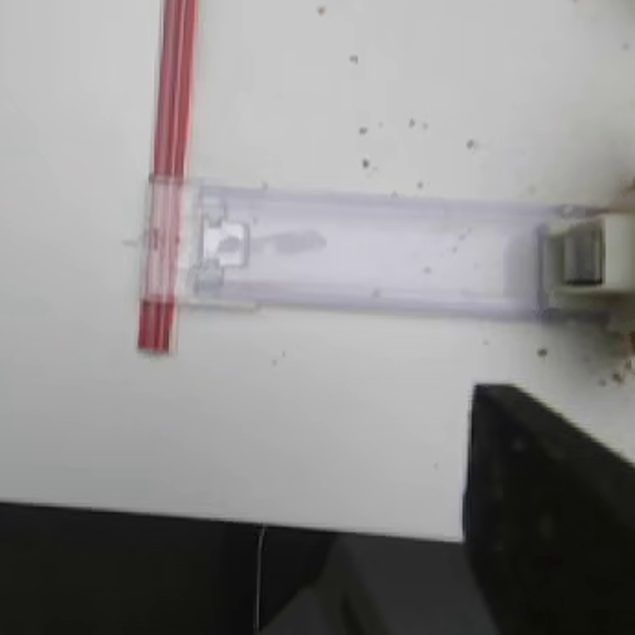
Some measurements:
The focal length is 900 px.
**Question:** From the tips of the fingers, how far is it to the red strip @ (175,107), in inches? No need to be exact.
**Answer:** That's about 7 inches.

